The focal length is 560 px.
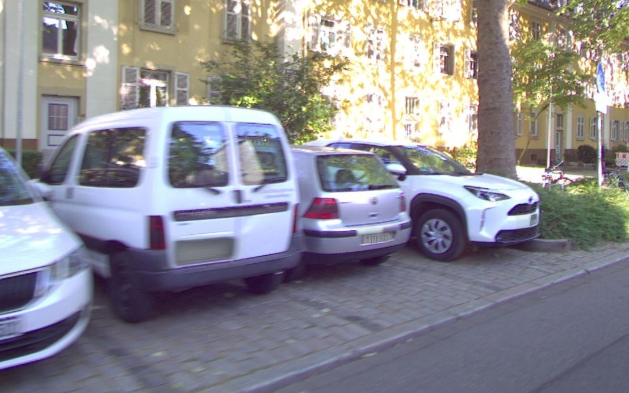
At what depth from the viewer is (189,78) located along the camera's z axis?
19.5m

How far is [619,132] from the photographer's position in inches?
1952

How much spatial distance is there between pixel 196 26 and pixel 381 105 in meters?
10.3

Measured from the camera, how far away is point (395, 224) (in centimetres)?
637

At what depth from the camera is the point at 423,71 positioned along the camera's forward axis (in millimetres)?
28778

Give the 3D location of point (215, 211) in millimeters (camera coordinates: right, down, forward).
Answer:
(-828, 118, 4656)

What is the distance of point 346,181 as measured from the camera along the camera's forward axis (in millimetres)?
6221

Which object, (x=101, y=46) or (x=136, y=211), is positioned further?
(x=101, y=46)

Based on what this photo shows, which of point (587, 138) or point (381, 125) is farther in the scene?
point (587, 138)

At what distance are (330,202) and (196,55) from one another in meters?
15.2

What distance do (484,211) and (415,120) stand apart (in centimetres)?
2216

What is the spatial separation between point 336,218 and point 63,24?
16634 millimetres

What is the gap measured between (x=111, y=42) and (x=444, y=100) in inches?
736

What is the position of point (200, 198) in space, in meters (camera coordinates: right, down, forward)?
(-0.94, 0.01, 4.58)

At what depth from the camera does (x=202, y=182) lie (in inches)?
178

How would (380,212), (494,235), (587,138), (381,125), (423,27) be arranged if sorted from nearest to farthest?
(380,212) → (494,235) → (381,125) → (423,27) → (587,138)

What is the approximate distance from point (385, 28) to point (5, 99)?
17.3 m

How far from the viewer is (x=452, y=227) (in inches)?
296

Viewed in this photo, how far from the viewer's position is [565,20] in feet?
131

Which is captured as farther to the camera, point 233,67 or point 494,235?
point 233,67

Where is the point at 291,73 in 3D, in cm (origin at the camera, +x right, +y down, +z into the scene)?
(-81, -414, 1943)

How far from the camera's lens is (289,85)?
61.0ft

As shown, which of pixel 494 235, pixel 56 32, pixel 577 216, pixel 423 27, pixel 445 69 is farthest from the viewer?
pixel 445 69
